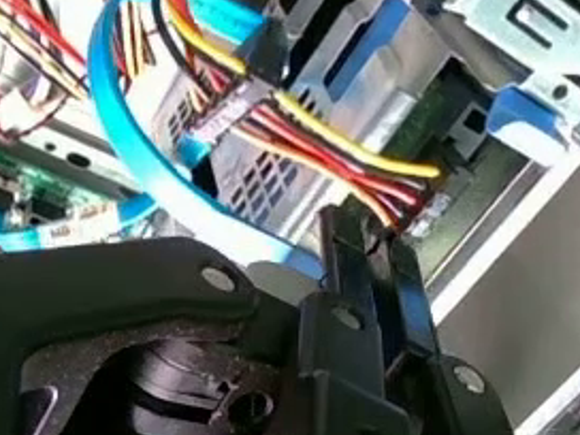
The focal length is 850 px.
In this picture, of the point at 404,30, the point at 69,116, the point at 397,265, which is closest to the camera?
the point at 397,265

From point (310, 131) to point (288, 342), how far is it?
2.28 inches

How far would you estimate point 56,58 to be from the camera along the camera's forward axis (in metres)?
0.231

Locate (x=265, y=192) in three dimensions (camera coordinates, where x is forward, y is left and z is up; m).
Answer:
(0.217, 0.006, 0.006)

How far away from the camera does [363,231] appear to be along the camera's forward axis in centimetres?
15.8

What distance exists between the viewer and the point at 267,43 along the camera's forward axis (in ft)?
0.499

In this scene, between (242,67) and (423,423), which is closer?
(423,423)

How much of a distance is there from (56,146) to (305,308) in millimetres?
218

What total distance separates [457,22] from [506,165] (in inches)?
1.27

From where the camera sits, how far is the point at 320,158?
0.171 metres

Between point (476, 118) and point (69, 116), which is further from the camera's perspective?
point (69, 116)

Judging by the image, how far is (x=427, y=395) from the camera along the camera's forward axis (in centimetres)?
12.2

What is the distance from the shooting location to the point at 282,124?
16.3cm

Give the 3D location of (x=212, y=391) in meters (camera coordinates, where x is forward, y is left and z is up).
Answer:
(0.111, 0.010, -0.023)

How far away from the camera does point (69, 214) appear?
1.052 feet

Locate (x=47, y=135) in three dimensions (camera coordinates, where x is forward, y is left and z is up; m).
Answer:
(0.314, 0.088, 0.029)

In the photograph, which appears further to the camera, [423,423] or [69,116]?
[69,116]

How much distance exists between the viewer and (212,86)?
0.158 m

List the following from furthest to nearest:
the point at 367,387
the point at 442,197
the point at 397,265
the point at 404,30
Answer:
the point at 404,30 > the point at 442,197 > the point at 397,265 > the point at 367,387

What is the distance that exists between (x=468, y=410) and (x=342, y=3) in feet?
0.444

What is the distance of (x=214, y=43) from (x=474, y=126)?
0.193ft

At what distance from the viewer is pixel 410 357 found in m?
0.134
